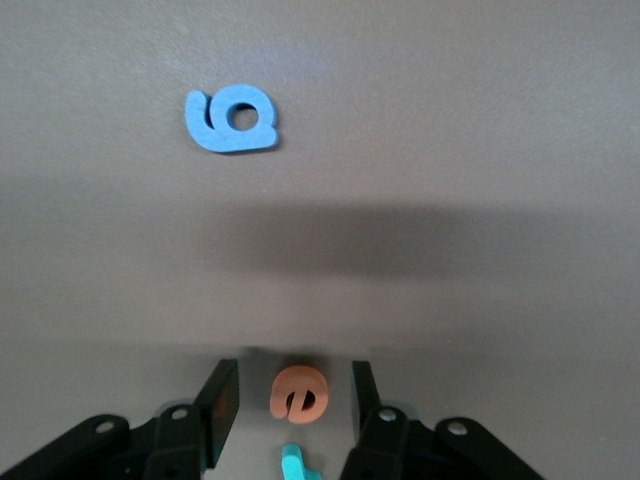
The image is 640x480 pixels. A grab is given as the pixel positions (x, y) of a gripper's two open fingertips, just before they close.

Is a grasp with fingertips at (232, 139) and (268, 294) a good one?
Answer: No

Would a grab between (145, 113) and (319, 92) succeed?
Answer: Yes

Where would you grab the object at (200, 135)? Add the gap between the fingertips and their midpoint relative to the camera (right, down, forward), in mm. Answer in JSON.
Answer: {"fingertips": [[228, 58], [241, 180]], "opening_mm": 46, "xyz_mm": [-34, -47, 151]}

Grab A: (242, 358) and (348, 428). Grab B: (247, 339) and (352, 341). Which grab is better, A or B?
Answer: A

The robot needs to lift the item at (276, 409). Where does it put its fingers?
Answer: [[247, 389], [349, 391]]

